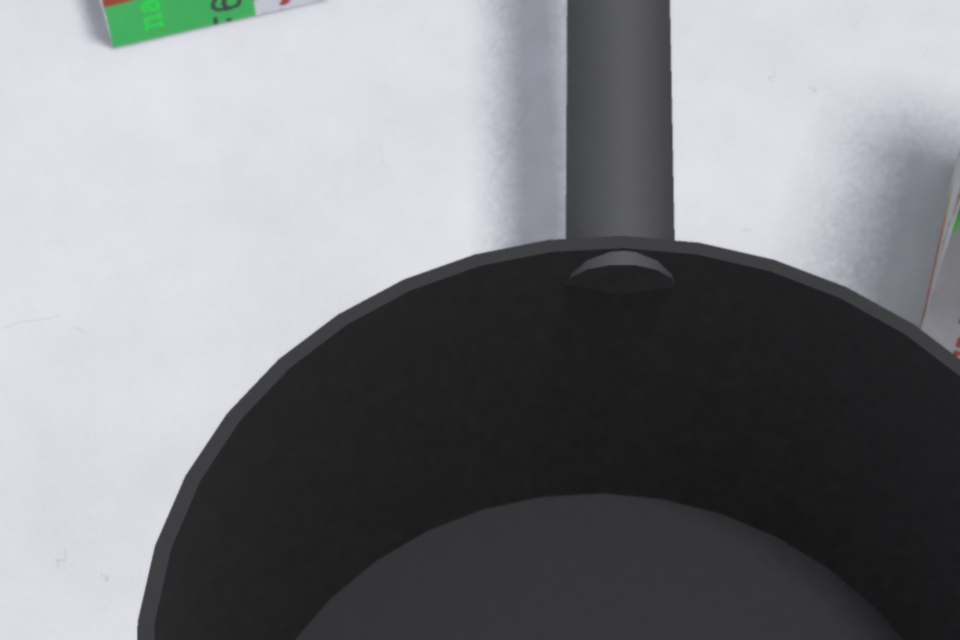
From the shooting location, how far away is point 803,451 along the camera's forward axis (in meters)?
0.429

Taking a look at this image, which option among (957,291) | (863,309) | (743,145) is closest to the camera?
(863,309)

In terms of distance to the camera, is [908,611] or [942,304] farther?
[942,304]

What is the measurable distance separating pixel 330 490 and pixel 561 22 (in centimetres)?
18.8

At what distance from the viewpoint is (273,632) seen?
431 mm

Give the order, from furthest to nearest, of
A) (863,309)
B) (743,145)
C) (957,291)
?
(743,145) → (957,291) → (863,309)

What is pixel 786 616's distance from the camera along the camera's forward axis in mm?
448

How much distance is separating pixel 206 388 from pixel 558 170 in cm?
11.0

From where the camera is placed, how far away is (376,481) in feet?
1.415

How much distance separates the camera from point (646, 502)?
0.465 meters

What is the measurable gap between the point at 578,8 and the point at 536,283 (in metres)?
0.063

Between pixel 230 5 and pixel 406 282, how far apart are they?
0.617 feet

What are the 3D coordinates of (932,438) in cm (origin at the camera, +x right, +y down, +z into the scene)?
(8.8, 2.3, 39.4)

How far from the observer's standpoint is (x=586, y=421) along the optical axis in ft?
1.449

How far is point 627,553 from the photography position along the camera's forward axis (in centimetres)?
45.7

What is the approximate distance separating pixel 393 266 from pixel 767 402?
0.123 m

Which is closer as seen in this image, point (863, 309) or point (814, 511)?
point (863, 309)

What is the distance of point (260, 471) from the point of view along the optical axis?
389 millimetres

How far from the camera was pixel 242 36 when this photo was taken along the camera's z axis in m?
0.553

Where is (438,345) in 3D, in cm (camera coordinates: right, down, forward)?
(-0.8, 0.5, 40.6)

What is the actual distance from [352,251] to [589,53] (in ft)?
0.385

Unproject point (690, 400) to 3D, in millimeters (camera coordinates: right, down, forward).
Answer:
(45, 17, 431)
